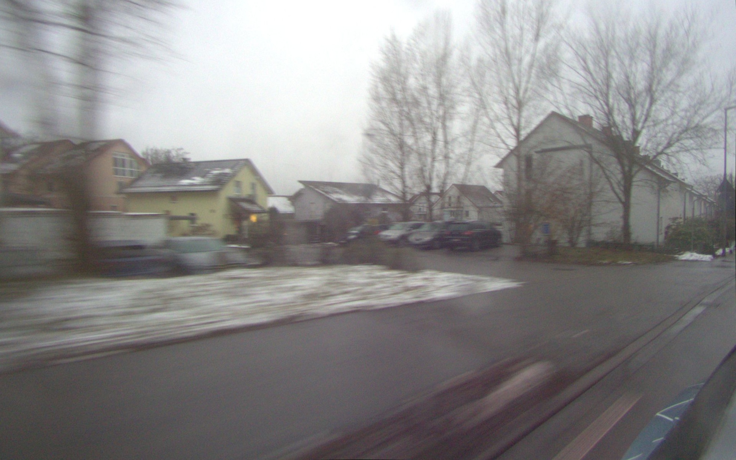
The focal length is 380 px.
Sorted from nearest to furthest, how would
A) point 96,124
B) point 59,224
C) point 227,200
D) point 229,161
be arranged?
point 59,224 < point 96,124 < point 227,200 < point 229,161

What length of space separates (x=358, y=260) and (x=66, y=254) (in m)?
7.82

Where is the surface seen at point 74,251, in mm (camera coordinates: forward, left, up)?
(7864, 5964, -512)

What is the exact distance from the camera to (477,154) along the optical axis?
95.1 ft

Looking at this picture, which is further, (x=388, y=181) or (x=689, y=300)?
(x=388, y=181)

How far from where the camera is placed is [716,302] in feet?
26.0

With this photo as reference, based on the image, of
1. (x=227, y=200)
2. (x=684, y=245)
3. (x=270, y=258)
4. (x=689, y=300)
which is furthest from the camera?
(x=227, y=200)

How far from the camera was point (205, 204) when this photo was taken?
116ft

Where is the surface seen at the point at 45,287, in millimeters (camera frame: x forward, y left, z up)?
(5829, 4866, -910)

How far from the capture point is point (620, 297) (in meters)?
7.84

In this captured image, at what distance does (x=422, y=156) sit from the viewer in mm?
29491

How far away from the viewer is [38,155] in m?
8.06

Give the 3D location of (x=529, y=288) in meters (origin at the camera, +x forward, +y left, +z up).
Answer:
(8.57, -3.74, -1.35)

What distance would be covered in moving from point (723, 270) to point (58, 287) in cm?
1917

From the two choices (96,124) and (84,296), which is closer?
(84,296)

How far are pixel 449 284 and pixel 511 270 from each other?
14.3ft

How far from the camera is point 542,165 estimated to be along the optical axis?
30.0m

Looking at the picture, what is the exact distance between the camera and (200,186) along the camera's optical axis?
3506 centimetres

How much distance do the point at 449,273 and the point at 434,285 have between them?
97.2 inches

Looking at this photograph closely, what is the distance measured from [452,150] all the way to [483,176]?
5816 millimetres

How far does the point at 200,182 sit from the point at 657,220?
1446 inches

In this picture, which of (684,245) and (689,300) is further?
(684,245)

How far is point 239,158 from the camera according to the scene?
38982 mm
